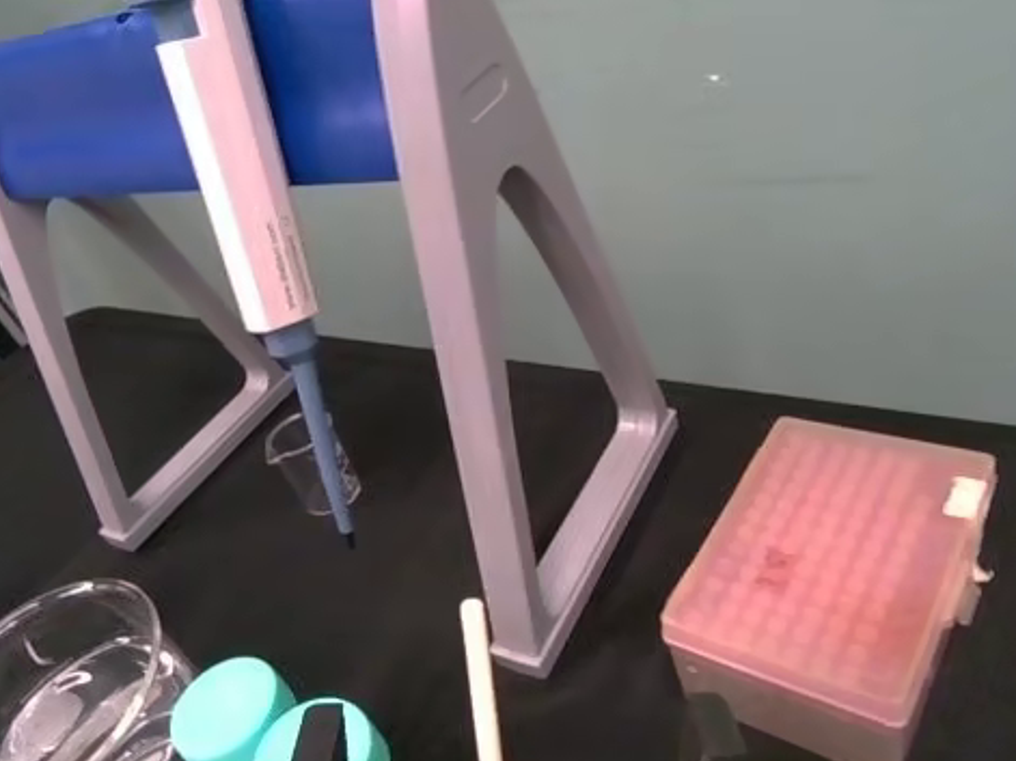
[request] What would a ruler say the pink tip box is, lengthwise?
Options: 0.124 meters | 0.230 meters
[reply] 0.124 meters
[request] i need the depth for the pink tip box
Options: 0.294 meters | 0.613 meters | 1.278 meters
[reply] 0.294 meters
